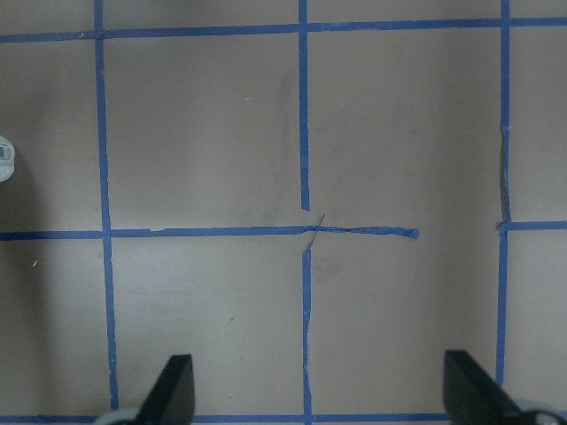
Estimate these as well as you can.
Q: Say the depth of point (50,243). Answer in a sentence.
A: The camera is separated from point (50,243) by 50.6 cm.
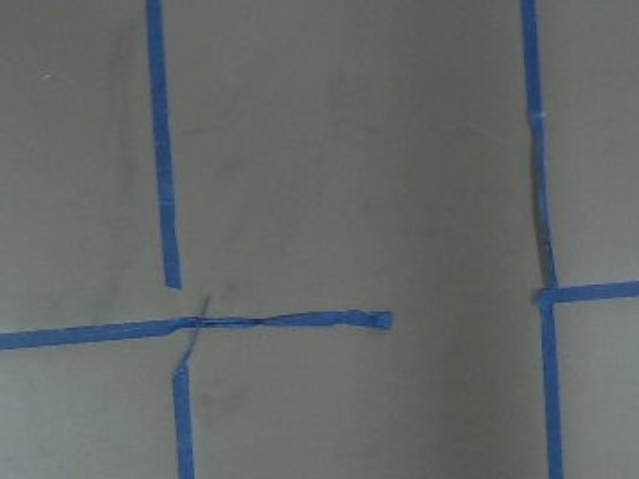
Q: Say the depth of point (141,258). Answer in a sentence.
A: The camera is separated from point (141,258) by 51.1 cm.
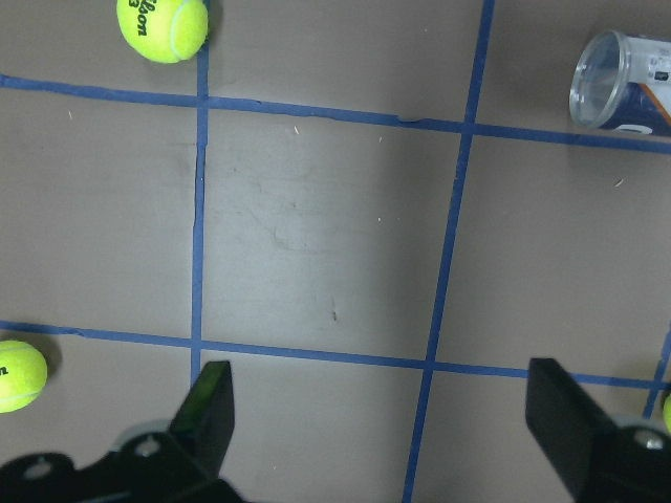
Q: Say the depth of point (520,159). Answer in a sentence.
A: The camera is separated from point (520,159) by 44.9 cm.
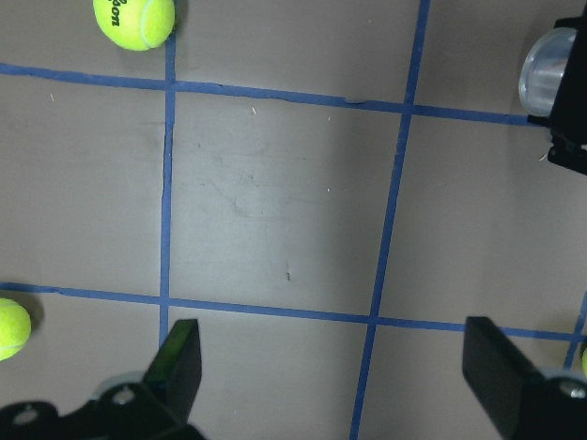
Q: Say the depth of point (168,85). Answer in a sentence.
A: The camera is separated from point (168,85) by 44.0 cm.
